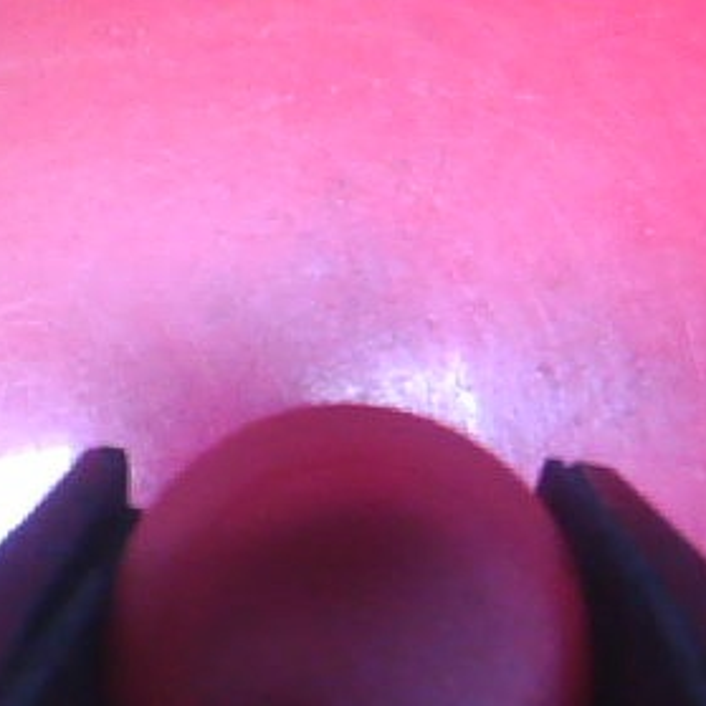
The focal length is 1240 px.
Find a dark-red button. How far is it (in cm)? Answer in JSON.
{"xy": [347, 626], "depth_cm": 9.7}
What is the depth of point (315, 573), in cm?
9.9
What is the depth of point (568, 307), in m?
0.182
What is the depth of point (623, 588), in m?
0.098
